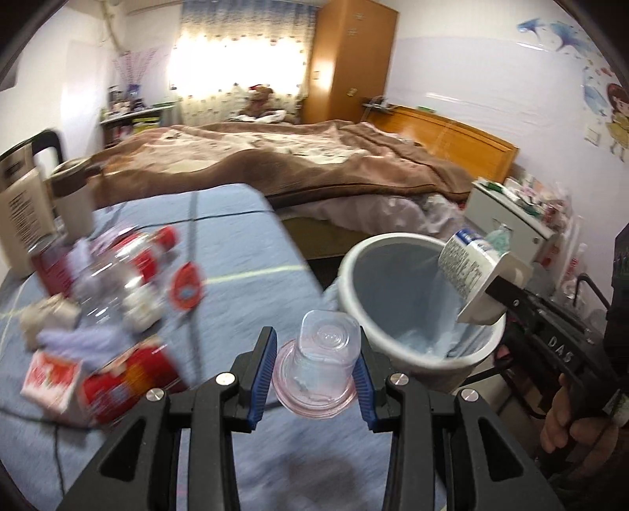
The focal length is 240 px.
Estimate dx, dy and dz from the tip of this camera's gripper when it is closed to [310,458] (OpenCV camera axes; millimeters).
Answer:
(0, 99, 3)

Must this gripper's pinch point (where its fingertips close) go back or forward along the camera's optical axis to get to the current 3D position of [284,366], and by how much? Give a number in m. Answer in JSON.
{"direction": "back", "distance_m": 0.018}

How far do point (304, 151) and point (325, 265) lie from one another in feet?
1.90

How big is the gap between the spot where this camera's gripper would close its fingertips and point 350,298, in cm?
14.6

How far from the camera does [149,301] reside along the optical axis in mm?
187

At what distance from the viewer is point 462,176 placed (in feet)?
3.12

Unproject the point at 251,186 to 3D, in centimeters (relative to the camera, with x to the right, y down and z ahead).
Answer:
(-15.8, -22.5, 60.7)

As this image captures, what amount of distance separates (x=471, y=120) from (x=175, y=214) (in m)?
1.67

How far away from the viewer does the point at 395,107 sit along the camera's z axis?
1566mm

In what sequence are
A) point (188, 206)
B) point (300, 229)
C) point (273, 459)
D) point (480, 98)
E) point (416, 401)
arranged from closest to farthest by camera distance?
point (416, 401) < point (273, 459) < point (188, 206) < point (300, 229) < point (480, 98)

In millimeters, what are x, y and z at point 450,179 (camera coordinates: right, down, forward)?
(654, -427, 939)

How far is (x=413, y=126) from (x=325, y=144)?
74.1cm

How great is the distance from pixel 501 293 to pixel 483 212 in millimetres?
853

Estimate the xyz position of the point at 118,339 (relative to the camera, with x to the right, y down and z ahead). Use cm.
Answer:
(-18.7, 6.7, 17.4)

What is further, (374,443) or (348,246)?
(348,246)

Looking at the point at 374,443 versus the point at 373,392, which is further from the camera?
the point at 374,443

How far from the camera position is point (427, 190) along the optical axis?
0.80 meters

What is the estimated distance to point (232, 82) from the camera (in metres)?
1.90

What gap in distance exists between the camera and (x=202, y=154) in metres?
0.86

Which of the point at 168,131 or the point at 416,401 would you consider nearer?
the point at 416,401

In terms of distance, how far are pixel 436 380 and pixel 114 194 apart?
2.505 feet

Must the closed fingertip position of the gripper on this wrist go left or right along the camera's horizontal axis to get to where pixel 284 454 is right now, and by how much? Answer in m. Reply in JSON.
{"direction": "left", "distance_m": 0.019}

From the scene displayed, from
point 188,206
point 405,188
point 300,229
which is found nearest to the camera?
point 188,206

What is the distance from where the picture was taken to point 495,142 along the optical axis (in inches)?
34.82

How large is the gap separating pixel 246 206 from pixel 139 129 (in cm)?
225.7

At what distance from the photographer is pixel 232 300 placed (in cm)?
23.8

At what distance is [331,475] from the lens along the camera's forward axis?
12.5 cm
